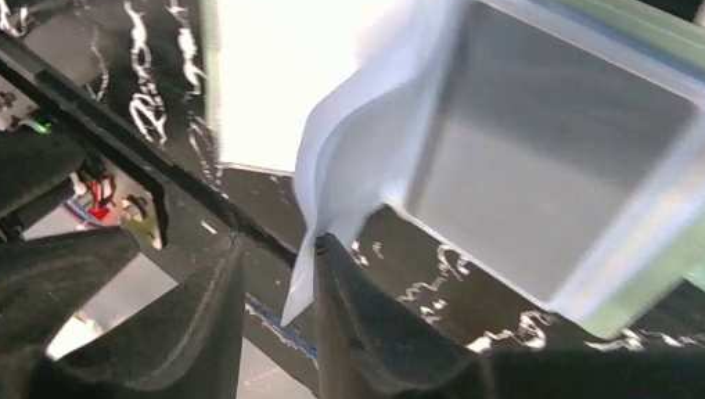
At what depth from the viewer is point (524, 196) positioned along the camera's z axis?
173 mm

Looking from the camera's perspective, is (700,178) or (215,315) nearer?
(215,315)

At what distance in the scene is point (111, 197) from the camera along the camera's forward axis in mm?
403

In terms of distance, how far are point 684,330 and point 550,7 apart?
0.102m

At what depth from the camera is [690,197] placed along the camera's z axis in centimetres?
14.8

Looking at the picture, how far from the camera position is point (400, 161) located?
18.8cm

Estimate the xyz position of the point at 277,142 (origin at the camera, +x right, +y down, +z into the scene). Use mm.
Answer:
(-26, -20, 207)

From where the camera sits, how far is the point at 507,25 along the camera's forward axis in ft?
0.478

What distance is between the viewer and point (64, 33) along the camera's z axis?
1.003 ft

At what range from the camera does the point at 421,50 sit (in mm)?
160

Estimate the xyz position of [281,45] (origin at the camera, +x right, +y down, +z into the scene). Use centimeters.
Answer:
(-2.2, -4.7, 18.1)

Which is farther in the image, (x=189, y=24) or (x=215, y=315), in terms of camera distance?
(x=189, y=24)

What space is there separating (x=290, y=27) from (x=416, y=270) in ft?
0.375

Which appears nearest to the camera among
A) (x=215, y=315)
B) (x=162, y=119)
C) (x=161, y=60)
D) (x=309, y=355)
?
(x=215, y=315)

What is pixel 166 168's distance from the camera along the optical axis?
33.5 centimetres

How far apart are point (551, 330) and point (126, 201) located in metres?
0.283

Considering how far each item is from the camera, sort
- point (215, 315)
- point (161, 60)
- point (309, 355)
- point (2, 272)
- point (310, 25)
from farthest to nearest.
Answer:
point (309, 355)
point (161, 60)
point (310, 25)
point (2, 272)
point (215, 315)

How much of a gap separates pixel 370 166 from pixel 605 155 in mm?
60

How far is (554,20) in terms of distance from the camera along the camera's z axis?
14.0 cm

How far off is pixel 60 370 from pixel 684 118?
0.447ft

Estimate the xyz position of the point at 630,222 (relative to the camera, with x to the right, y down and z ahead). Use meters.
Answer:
(0.069, 0.005, 0.160)

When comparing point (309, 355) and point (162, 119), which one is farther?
point (309, 355)

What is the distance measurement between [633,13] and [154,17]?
0.185m
